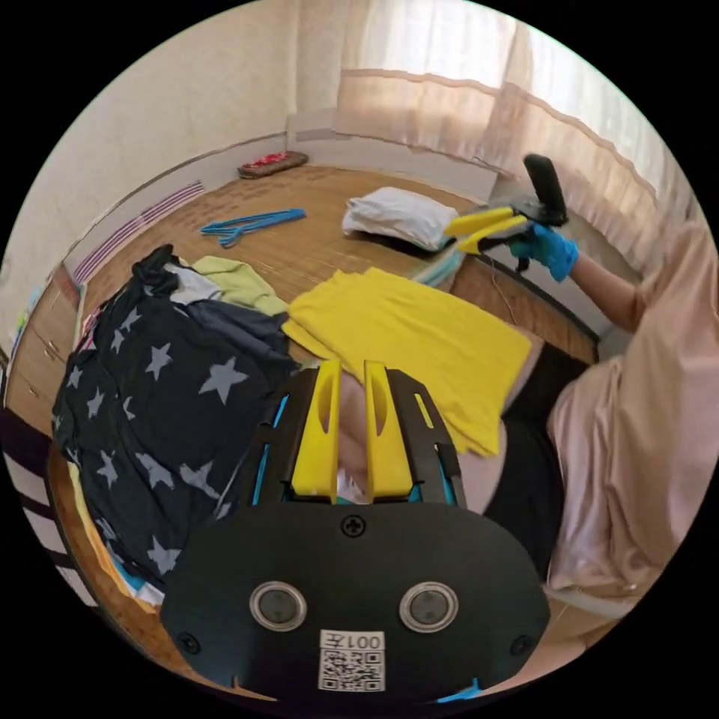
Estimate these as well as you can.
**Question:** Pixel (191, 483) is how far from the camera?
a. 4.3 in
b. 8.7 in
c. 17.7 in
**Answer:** b

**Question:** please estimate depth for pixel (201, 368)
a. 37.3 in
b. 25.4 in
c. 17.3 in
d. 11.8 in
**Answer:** d

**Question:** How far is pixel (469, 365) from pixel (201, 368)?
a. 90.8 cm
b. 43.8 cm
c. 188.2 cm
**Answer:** b

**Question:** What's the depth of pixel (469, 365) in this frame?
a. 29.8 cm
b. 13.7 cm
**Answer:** a

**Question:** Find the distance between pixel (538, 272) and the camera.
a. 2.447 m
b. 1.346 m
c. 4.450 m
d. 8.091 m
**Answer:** b

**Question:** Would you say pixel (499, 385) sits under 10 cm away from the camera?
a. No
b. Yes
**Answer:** a

